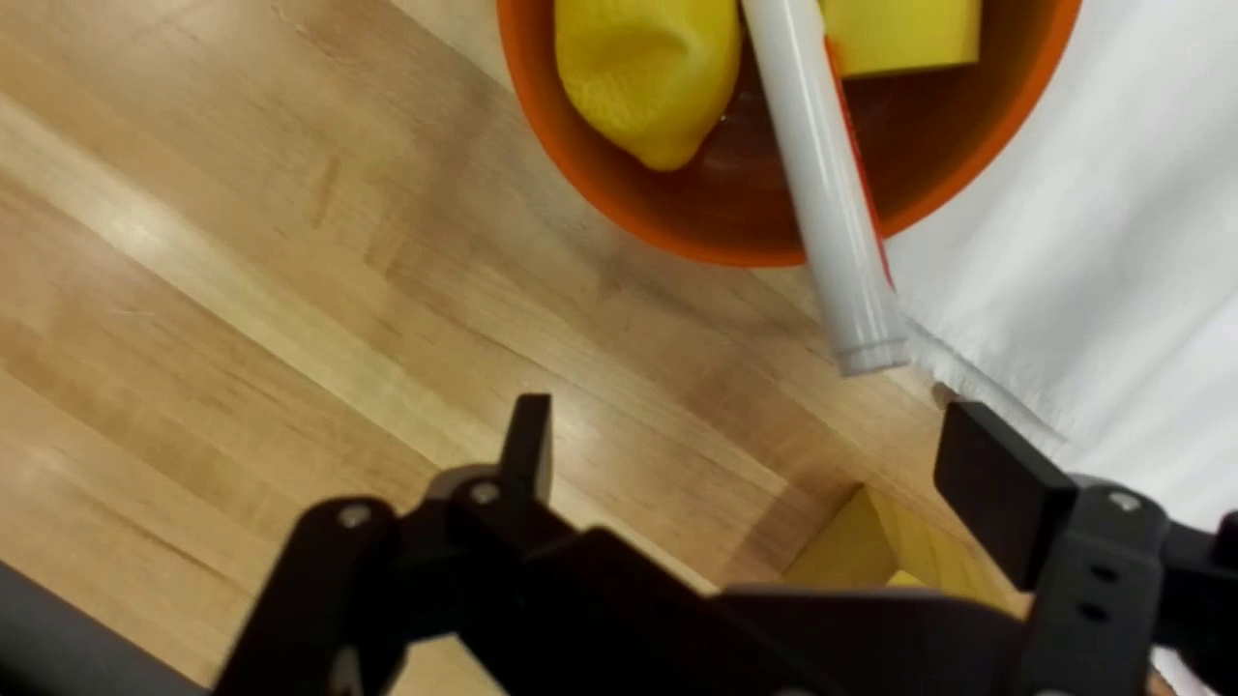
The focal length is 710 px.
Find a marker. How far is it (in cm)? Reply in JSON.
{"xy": [827, 184], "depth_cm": 15.4}
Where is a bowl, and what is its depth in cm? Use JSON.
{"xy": [721, 253], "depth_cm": 17.4}
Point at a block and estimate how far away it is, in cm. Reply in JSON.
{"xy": [875, 545], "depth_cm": 22.8}
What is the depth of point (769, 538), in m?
0.27
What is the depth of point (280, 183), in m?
0.24
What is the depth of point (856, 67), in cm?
16.0
